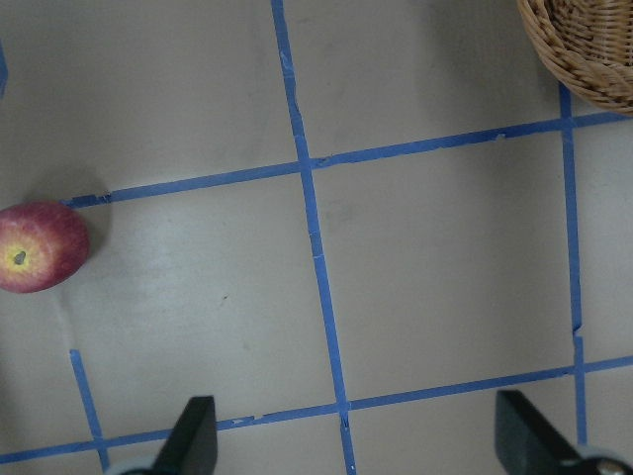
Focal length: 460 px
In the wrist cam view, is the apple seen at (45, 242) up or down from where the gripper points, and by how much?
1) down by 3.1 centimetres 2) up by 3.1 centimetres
2)
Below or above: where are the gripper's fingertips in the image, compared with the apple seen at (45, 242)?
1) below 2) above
1)
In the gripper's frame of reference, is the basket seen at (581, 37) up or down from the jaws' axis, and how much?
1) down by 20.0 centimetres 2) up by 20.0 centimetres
2)
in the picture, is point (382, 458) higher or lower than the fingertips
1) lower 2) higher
1)
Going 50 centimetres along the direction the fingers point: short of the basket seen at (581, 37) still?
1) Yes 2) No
2)
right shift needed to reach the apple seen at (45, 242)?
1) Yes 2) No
2)
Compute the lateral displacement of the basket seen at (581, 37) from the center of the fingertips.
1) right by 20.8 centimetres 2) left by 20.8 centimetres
1)
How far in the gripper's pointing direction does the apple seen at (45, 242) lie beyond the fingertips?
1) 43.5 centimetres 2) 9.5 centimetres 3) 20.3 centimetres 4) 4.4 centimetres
3)
